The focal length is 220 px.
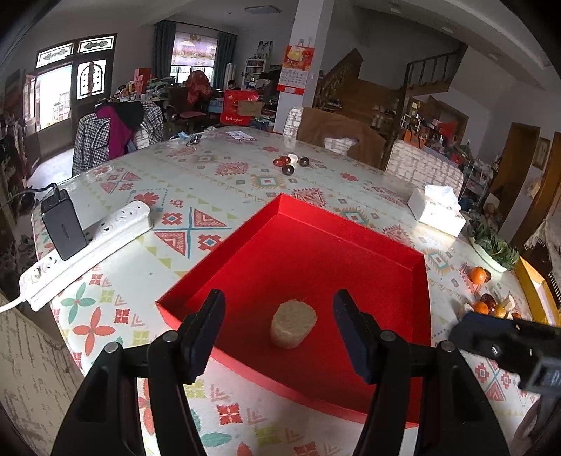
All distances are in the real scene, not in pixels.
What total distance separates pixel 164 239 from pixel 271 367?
202 millimetres

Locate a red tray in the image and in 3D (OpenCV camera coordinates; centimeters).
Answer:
(414, 270), at (19.8, 5.0, 27.1)

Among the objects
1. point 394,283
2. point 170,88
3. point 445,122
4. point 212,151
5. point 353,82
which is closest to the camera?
point 394,283

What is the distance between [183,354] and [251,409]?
4.12 inches

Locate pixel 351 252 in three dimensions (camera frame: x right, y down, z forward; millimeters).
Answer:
(100, 22, 291)

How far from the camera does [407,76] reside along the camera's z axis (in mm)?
2694

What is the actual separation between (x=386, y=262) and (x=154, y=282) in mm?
303

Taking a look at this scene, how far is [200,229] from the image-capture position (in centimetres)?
28.0

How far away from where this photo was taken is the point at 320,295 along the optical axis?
0.734 ft

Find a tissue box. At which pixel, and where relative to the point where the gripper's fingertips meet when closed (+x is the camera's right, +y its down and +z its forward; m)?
(438, 210), offset (0.361, -0.093, 0.259)

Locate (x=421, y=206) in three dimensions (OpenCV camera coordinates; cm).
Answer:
(32.2, -6.8, 40.8)

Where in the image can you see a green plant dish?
(494, 246)

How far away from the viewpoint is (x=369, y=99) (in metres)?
3.162

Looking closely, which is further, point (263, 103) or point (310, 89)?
point (263, 103)

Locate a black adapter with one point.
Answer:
(63,225)

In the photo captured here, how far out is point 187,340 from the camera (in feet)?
0.244

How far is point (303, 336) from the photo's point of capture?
0.160 m

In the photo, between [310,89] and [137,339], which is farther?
[310,89]

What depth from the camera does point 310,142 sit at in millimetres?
924

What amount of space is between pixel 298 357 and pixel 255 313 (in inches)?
2.29

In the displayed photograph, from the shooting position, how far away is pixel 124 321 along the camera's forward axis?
0.155 meters

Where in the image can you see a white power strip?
(84, 246)
